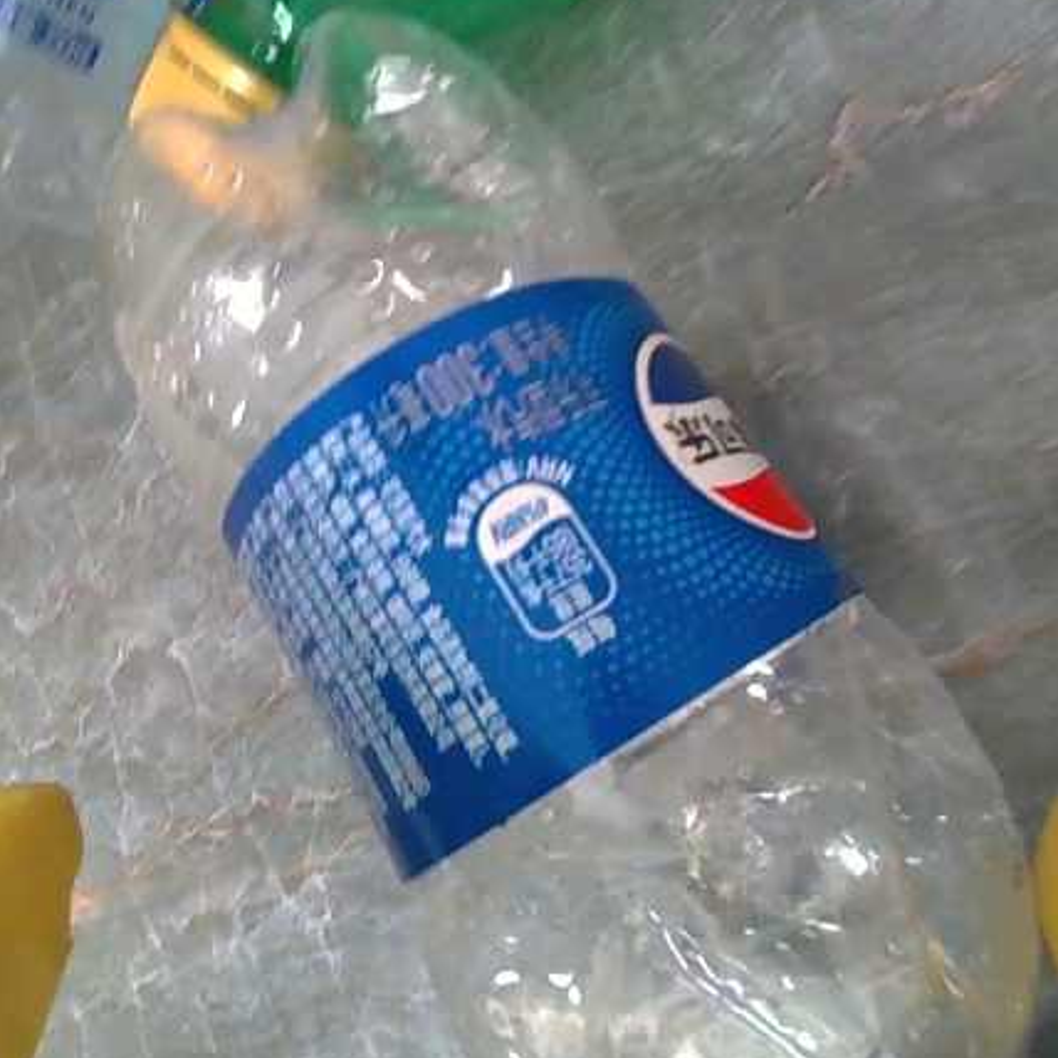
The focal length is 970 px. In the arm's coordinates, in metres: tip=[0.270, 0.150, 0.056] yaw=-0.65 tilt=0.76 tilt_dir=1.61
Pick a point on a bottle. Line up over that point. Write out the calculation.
Bottle: at (693, 814)
Spot straight below the gripper: (562, 835)
Error right in the picture ≈ 0.016 m
Error up in the picture ≈ 0.005 m
Picture right, in the arm's axes = (cos(yaw), sin(yaw)) = (cos(-0.65), sin(-0.65)) = (0.796, -0.605)
Picture up, in the arm's axes = (-sin(yaw), cos(yaw)) = (0.605, 0.796)
Move = error right * picture right + error up * picture up = 0.016 * (0.796, -0.605) + 0.005 * (0.605, 0.796) = (0.016, -0.006) m
Goal = tip + move = (0.270, 0.150) + (0.016, -0.006) = (0.286, 0.144) m
Distance to move = sqrt(0.016^2 + (-0.006)^2) = 0.017 m
Lined up to begin with (within 0.02 m)? 0.017 < 0.02, so yes
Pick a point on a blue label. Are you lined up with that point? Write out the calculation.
Blue label: at (517, 540)
Spot straight below the gripper: (562, 835)
Error right in the picture ≈ 0.003 m
Error up in the picture ≈ 0.027 m
Picture right, in the arm's axes = (cos(yaw), sin(yaw)) = (cos(-0.65), sin(-0.65)) = (0.796, -0.605)
Picture up, in the arm's axes = (-sin(yaw), cos(yaw)) = (0.605, 0.796)
Move = error right * picture right + error up * picture up = 0.003 * (0.796, -0.605) + 0.027 * (0.605, 0.796) = (0.019, 0.020) m
Goal = tip + move = (0.270, 0.150) + (0.019, 0.020) = (0.289, 0.170) m
Distance to move = sqrt(0.019^2 + 0.020^2) = 0.028 m
Lined up (within 0.02 m)? 0.028 >= 0.02, so no
